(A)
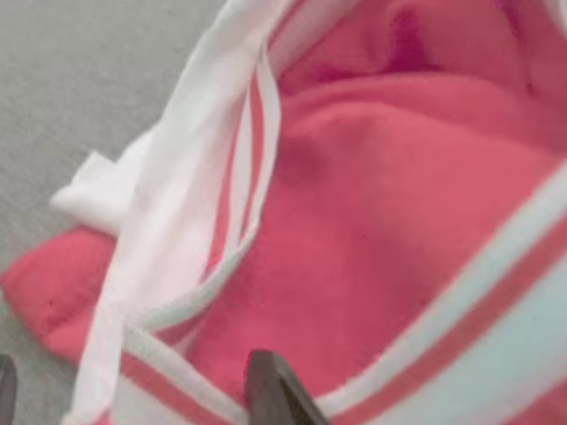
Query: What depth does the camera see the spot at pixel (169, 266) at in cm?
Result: 12.6 cm
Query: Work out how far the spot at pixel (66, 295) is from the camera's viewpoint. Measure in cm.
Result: 13.2 cm
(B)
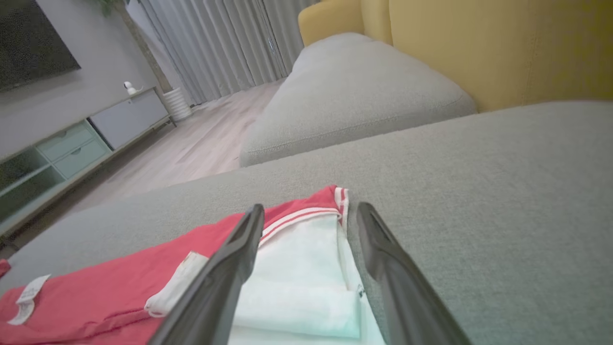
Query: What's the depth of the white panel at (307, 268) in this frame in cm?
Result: 16.6 cm
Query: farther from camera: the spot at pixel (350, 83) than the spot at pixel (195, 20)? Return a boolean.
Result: false
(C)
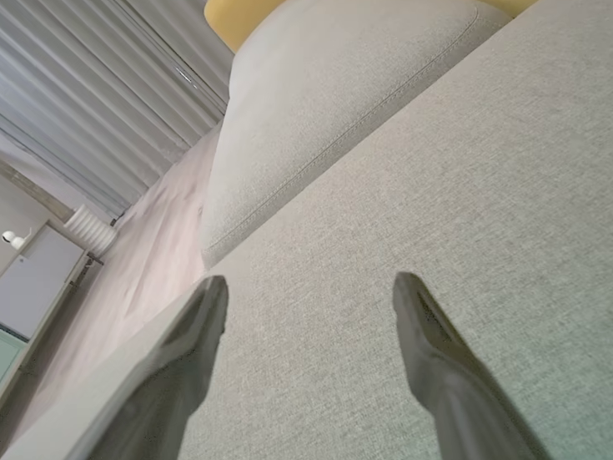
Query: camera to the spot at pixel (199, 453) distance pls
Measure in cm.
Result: 22.8 cm
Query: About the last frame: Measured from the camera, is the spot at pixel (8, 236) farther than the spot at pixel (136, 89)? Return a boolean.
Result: false
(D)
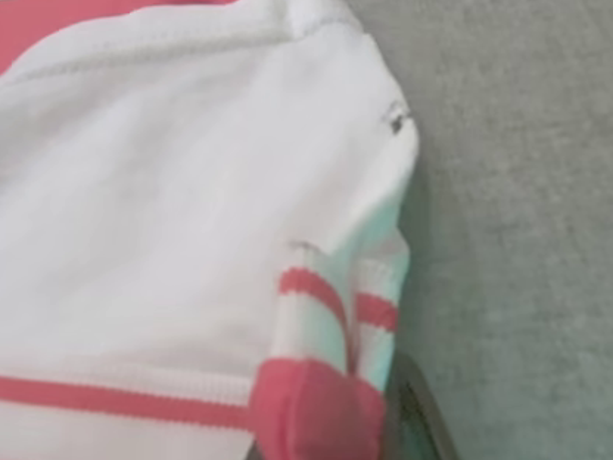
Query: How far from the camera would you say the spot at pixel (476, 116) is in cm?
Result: 13.8 cm
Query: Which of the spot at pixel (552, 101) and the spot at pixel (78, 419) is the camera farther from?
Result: the spot at pixel (552, 101)
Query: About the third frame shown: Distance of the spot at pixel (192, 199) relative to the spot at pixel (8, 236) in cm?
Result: 139.5 cm
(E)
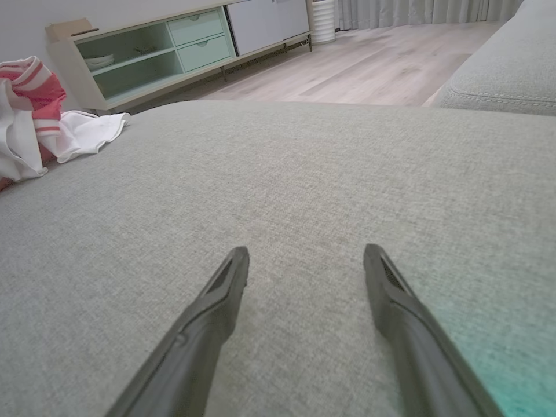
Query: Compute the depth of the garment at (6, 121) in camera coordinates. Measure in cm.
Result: 27.4 cm
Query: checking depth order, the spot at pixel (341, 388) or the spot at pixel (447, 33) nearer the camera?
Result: the spot at pixel (341, 388)
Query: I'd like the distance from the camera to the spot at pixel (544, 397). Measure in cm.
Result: 5.7 cm
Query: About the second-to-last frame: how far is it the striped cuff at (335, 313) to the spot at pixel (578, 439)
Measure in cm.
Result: 3.5 cm
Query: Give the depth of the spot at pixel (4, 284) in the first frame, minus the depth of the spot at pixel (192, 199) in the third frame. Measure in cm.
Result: -224.2 cm
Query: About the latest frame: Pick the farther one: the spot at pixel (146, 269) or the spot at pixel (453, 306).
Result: the spot at pixel (146, 269)
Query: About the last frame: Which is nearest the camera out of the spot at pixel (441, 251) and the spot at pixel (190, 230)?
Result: the spot at pixel (441, 251)
